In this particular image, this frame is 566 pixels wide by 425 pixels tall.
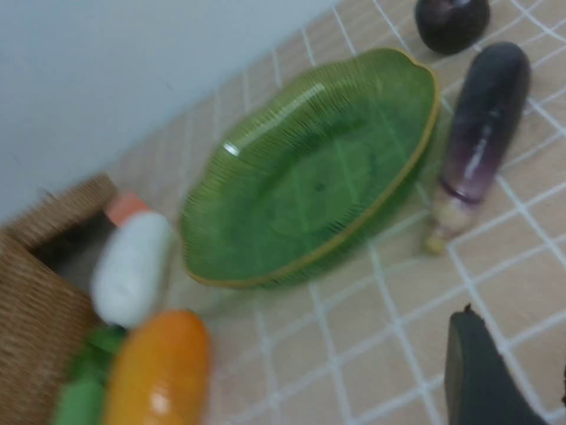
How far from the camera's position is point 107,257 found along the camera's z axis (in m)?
0.51

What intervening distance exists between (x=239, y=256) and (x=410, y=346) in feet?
0.64

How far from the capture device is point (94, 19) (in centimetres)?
71.8

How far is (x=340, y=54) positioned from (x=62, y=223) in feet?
1.18

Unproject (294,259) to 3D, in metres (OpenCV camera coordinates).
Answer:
(0.009, 0.037, 0.417)

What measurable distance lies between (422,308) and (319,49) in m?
0.43

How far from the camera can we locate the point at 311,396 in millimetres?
323

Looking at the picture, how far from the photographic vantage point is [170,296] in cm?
50.0

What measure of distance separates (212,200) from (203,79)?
0.33 meters

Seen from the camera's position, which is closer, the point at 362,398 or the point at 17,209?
the point at 362,398

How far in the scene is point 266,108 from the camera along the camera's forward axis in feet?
1.75

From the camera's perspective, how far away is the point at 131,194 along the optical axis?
619 millimetres

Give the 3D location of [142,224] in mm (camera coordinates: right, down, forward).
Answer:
(-136, 11, 532)

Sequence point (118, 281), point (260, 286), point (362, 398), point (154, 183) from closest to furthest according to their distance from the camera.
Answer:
point (362, 398), point (260, 286), point (118, 281), point (154, 183)

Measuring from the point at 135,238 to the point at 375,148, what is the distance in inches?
9.46

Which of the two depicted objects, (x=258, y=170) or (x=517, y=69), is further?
(x=258, y=170)

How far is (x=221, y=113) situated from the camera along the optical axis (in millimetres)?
714

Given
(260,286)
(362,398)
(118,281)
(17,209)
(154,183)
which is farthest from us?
(17,209)

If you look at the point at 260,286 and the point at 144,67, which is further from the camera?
the point at 144,67

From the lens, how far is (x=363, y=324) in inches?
13.05

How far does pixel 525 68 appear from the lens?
14.32 inches

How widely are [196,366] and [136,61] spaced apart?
1.692 feet

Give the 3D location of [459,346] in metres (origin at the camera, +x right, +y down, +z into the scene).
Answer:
(0.031, 0.024, 0.093)
